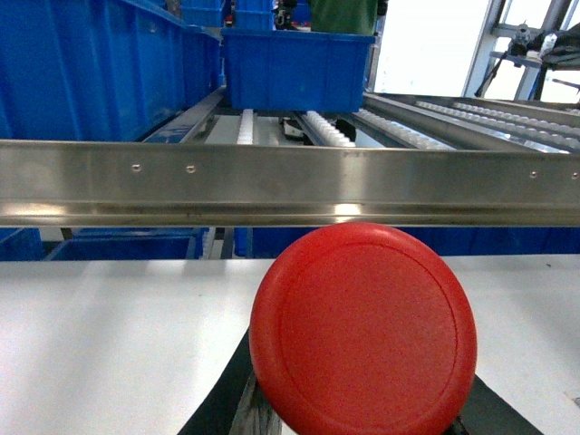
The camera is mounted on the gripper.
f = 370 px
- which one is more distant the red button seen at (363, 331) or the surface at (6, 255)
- The surface at (6, 255).
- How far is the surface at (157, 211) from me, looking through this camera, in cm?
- ~41.6 centimetres.
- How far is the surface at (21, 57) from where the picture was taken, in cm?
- ~34.1 centimetres.
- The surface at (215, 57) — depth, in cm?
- ~93.2 centimetres.
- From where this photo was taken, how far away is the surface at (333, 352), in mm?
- ~62 millimetres.
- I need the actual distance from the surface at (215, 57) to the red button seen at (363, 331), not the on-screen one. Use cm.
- ~100.4 centimetres.
